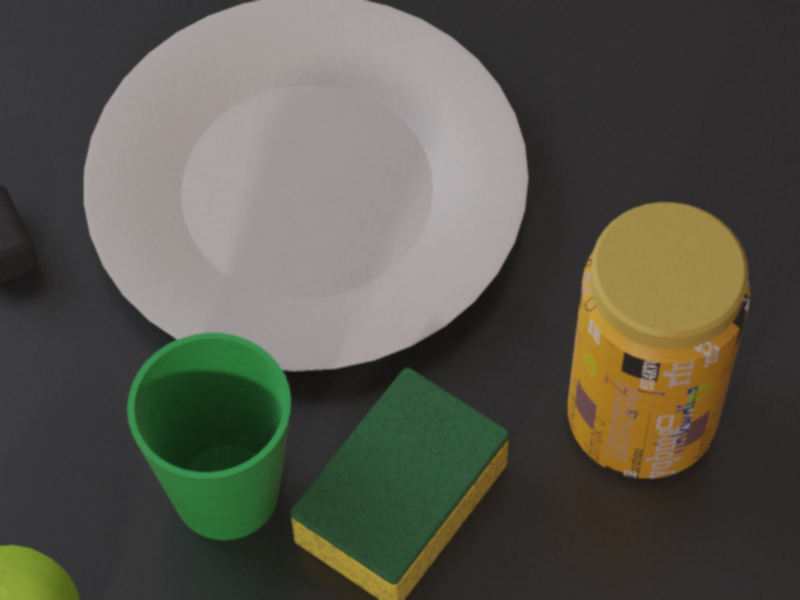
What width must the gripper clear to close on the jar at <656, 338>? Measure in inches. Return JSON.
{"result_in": 2.8}
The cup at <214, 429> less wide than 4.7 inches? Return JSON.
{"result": true}
